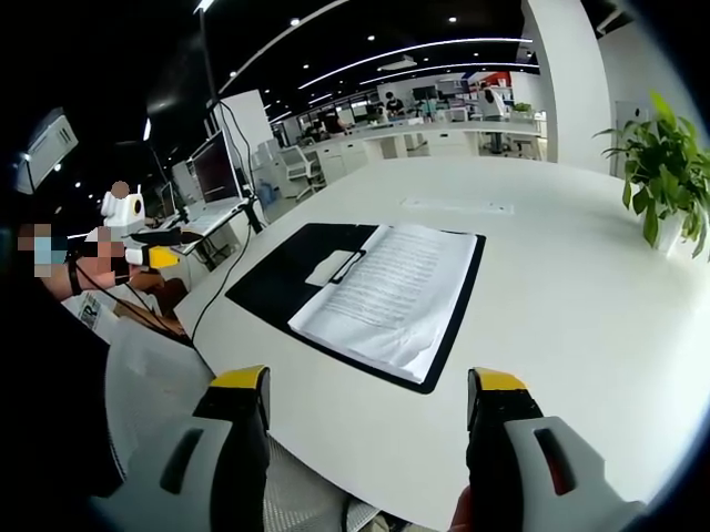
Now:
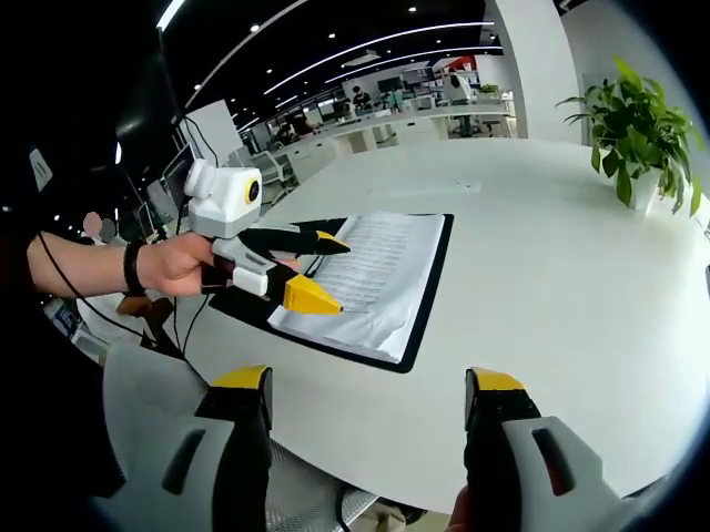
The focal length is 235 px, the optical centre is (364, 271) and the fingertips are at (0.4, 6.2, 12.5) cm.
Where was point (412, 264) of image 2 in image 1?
[442, 283]
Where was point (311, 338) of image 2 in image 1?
[333, 347]
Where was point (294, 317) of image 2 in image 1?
[317, 323]
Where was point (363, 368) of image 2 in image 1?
[385, 385]
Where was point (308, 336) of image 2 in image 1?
[331, 345]
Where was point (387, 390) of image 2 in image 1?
[408, 410]
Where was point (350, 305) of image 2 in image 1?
[377, 318]
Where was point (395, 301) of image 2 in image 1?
[423, 320]
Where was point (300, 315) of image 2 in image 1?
[323, 321]
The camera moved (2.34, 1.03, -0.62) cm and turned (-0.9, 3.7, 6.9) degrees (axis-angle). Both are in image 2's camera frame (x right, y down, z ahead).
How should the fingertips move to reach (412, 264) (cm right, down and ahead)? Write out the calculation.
Match in image 1: (442, 283)
Lens distortion: too large to triangulate
Estimated depth: about 34.2 cm
Right of the camera = (x - centre x) * depth / focal length = (412 - 364) * 34.2 / 235 = 7.0 cm
Down from the camera = (y - centre y) * depth / focal length = (264 - 271) * 34.2 / 235 = -1.0 cm
From the fingertips = (right, down, depth) - fingertips = (7.0, -1.0, 34.2) - (0.4, 6.2, 12.5) = (6.6, -7.2, 21.7) cm
If I closed now, would that point be between the fingertips? no
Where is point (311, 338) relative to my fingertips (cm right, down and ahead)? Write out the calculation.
Match in image 1: (333, 347)
Lens distortion: too large to triangulate
Estimated depth: about 29.5 cm
Right of the camera: about -7.0 cm
Down from the camera: about 8.9 cm
From the fingertips = (right, down, depth) - fingertips = (-7.0, 8.9, 29.5) - (0.4, 6.2, 12.5) = (-7.4, 2.7, 17.0) cm
If I closed now, would that point be between the fingertips? no
